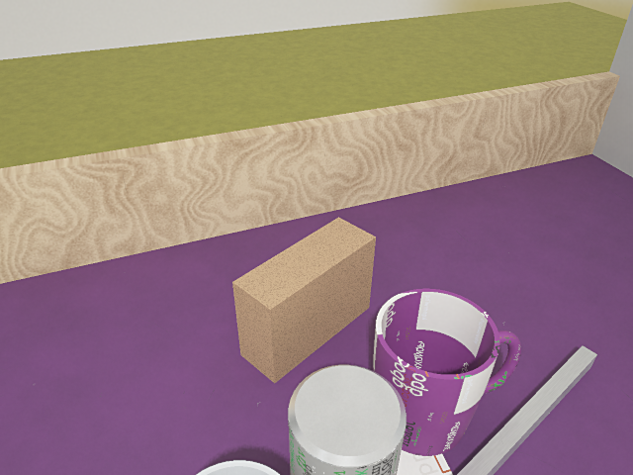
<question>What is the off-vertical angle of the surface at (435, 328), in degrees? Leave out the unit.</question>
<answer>3</answer>
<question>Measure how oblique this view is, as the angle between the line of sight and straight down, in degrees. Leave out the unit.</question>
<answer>53</answer>
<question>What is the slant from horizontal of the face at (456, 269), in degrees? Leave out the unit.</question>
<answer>0</answer>
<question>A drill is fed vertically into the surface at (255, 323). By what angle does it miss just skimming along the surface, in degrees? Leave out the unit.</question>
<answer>0</answer>
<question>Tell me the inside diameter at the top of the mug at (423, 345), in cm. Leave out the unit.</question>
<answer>8.3</answer>
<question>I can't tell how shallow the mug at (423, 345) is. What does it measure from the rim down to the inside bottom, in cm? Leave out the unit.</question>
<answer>9.8</answer>
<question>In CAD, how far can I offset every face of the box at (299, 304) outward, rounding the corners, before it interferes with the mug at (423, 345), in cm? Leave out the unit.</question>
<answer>6.8</answer>
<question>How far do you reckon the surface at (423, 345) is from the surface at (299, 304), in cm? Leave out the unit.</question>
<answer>11.5</answer>
